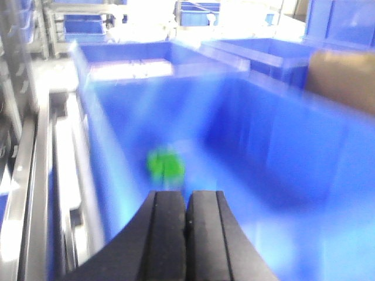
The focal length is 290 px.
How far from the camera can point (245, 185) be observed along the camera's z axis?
0.51 meters

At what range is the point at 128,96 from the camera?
20.95 inches

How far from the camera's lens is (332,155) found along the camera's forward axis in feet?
1.40

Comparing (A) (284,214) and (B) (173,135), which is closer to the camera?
(A) (284,214)

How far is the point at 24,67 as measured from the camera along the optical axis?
0.71m

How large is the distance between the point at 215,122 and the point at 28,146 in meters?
0.40

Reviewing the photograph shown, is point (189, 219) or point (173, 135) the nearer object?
point (189, 219)

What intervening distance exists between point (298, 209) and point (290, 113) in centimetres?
15.4

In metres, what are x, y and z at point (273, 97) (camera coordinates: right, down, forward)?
(0.162, -0.052, 0.508)

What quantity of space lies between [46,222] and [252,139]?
0.38 meters

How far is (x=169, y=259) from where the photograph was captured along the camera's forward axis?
0.08 metres

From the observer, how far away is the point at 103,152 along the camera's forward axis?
0.31 metres

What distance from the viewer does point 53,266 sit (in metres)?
0.36

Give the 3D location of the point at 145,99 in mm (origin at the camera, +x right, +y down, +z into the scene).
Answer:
(-67, -53, 549)

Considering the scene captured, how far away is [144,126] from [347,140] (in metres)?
0.35

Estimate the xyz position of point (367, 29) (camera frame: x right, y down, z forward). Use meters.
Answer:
(0.586, -0.308, 0.913)

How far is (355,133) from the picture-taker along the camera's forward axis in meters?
0.39

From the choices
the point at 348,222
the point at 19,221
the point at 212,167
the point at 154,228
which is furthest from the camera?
the point at 212,167

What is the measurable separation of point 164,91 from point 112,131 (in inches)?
5.08

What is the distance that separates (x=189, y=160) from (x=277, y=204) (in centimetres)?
19.1

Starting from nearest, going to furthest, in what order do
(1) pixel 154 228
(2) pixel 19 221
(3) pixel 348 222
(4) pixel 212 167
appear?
1. (1) pixel 154 228
2. (3) pixel 348 222
3. (2) pixel 19 221
4. (4) pixel 212 167

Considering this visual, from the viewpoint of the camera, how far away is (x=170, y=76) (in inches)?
21.41

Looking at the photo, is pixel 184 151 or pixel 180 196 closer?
pixel 180 196
